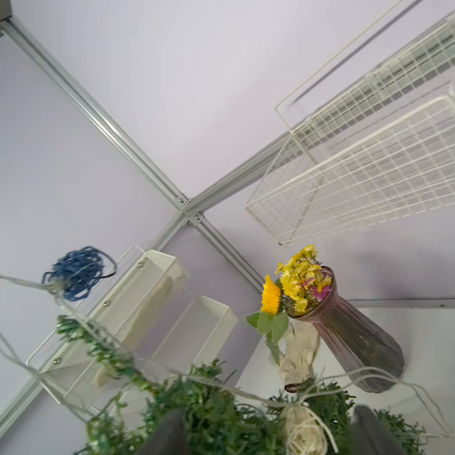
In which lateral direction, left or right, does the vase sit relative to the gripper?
right
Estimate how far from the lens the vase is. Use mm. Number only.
503
